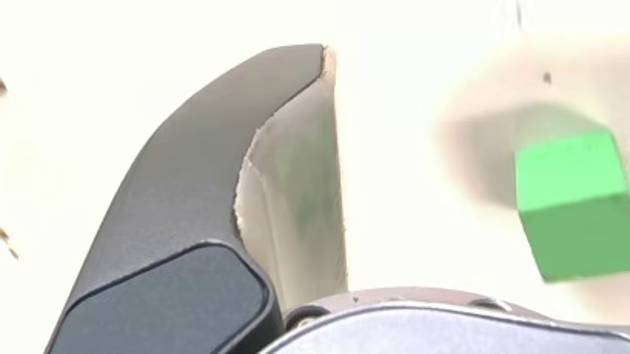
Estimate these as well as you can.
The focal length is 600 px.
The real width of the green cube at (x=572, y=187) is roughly 1.6 in.
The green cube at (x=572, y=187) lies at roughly 9.1 in from the camera.
